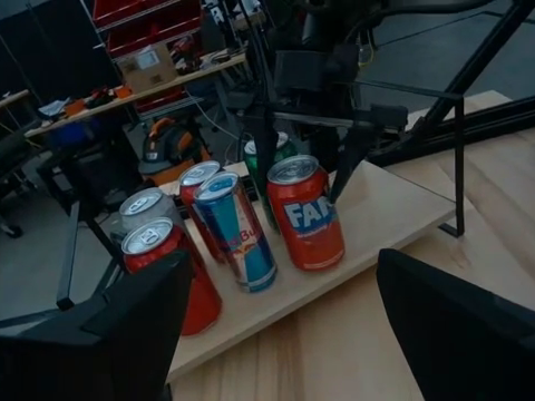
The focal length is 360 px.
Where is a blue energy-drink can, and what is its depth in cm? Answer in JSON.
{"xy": [236, 233], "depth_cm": 37.3}
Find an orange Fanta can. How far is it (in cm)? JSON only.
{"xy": [305, 212], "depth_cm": 36.2}
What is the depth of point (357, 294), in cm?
42.5
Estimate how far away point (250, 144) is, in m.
0.450
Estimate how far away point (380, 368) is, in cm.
34.5
